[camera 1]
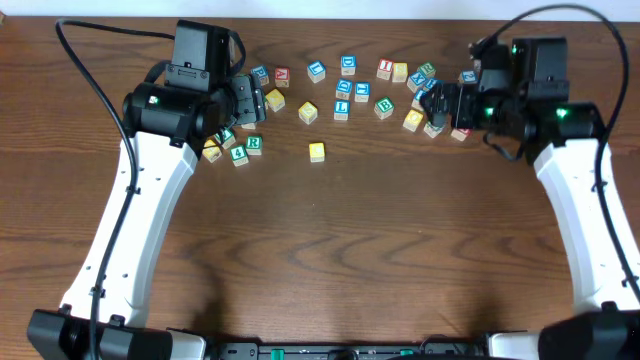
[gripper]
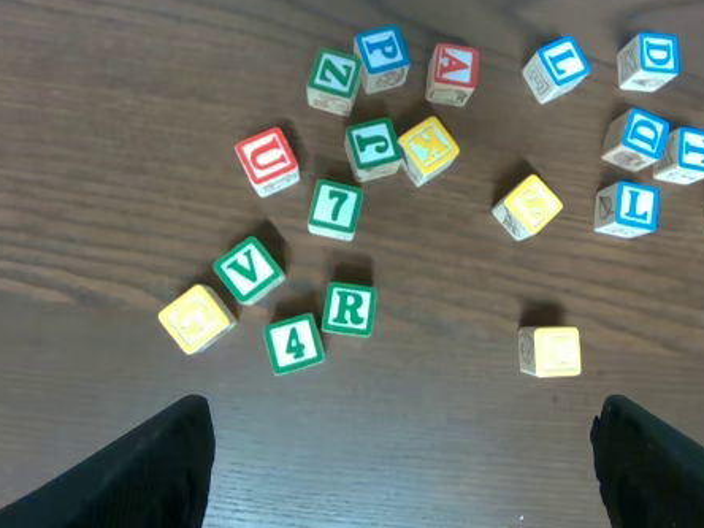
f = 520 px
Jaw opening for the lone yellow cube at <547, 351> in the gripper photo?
4cm.
